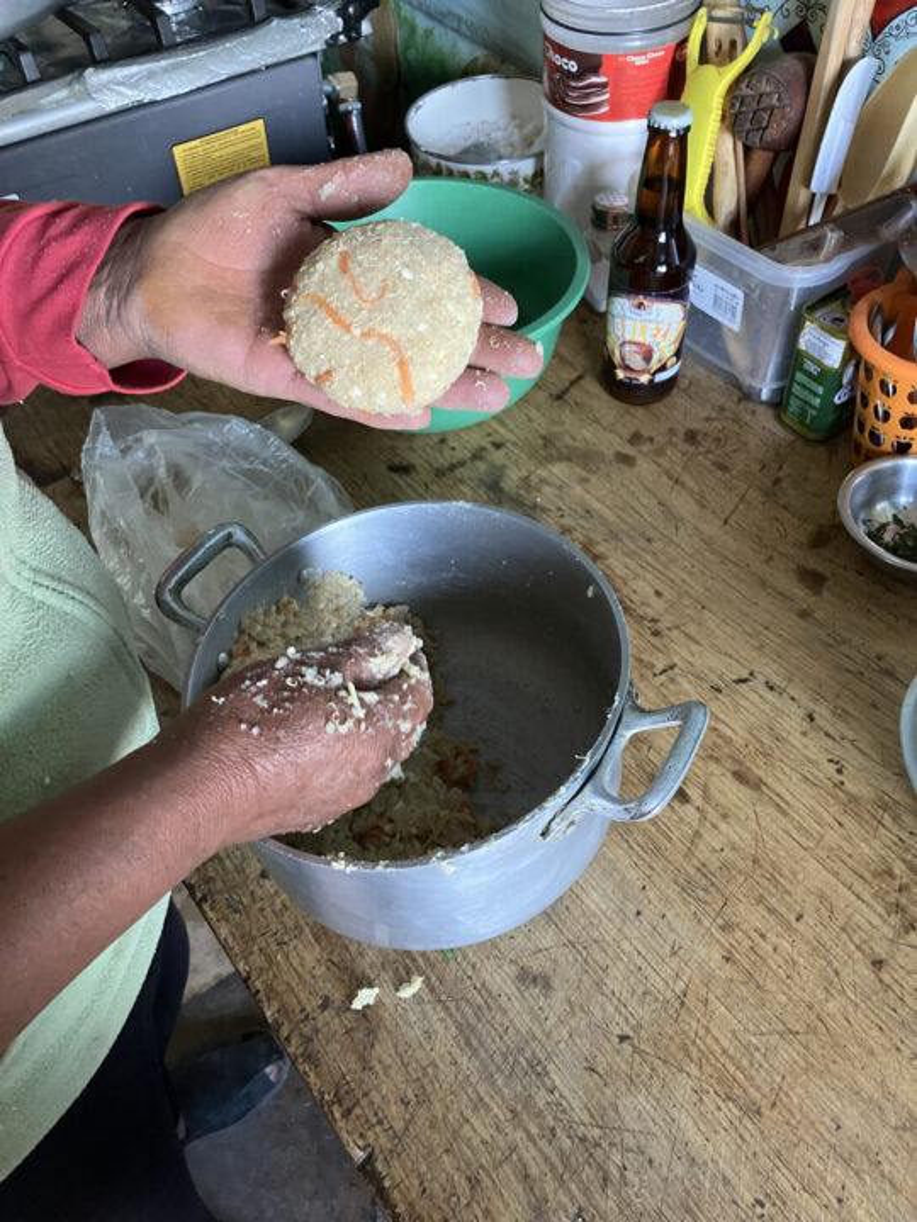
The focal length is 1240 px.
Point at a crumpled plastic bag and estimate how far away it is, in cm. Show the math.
Position in the image: (192, 498)
Edges: (114, 576), (274, 437)
Apparent span = sqrt((274 - 114)^2 + (576 - 437)^2) = 212 px
Actual span: about 13.2 cm
Depth = focal length * actual span / apparent span = 1240 * 13.2 / 212 = 77.2 cm
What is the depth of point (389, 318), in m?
0.632
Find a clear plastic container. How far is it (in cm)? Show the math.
Position in the image: (773, 296)
Edges: (690, 352), (911, 202)
Apparent span = sqrt((911 - 690)^2 + (352 - 202)^2) = 267 px
Actual span: about 17.3 cm
Depth = focal length * actual span / apparent span = 1240 * 17.3 / 267 = 80.3 cm
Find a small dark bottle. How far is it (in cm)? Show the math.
Position in the image: (651, 269)
Edges: (634, 401), (671, 102)
Apparent span = sqrt((671 - 634)^2 + (401 - 102)^2) = 301 px
Actual span: about 19.0 cm
Depth = focal length * actual span / apparent span = 1240 * 19.0 / 301 = 78.3 cm
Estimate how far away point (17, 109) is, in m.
0.781
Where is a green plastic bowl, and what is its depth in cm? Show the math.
Position in the image: (503, 260)
Edges: (462, 179), (547, 362)
Apparent span = sqrt((547 - 462)^2 + (362 - 179)^2) = 202 px
Actual span: about 14.1 cm
Depth = focal length * actual span / apparent span = 1240 * 14.1 / 202 = 86.6 cm
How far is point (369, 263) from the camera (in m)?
0.640
